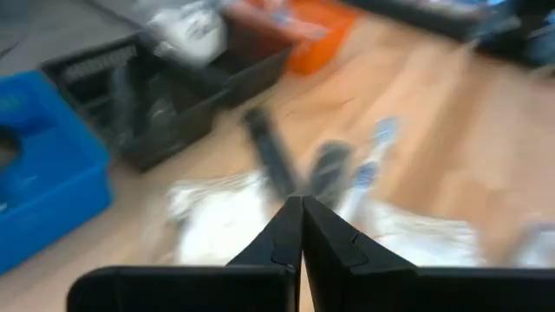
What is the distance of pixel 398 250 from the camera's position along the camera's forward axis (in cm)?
19.7

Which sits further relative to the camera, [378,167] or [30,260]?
[378,167]

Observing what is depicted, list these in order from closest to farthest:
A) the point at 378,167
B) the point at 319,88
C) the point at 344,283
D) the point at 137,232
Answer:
the point at 344,283 → the point at 137,232 → the point at 378,167 → the point at 319,88

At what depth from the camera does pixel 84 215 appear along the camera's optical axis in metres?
0.215

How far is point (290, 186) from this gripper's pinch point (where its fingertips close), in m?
0.146

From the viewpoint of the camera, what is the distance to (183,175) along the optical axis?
258 millimetres

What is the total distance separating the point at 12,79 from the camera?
24.3cm

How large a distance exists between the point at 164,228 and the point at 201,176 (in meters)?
0.057

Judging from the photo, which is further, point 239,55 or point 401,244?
point 239,55

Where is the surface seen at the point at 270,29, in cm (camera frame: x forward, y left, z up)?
(34.0, 1.0, 15.8)

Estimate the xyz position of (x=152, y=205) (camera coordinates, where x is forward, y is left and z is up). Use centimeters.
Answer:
(23.6, 10.7, -4.0)

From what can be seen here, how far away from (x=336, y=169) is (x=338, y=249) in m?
0.211

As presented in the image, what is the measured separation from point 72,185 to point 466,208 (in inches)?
12.45

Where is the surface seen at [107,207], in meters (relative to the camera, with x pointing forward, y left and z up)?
(0.230, 0.142, -0.040)

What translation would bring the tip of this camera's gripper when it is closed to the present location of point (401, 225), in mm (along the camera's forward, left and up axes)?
(108, -85, -33)

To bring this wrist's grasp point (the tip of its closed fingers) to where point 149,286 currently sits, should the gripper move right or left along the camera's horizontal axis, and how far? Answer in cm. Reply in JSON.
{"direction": "left", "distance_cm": 2.6}

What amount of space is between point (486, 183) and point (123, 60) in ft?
1.321

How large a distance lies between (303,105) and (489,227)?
218 mm

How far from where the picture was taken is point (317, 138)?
0.300 meters

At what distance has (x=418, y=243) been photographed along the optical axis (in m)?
0.199

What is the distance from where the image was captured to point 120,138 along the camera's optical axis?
0.247m

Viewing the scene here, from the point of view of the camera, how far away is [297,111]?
32.6cm

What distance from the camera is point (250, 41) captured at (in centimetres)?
36.1

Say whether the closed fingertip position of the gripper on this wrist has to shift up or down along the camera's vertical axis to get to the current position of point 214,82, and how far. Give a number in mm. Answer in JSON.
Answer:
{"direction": "up", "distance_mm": 92}

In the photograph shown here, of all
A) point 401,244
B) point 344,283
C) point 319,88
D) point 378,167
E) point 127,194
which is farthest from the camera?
point 319,88

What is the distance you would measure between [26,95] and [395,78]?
1.364 ft

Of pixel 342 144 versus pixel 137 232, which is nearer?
pixel 137 232
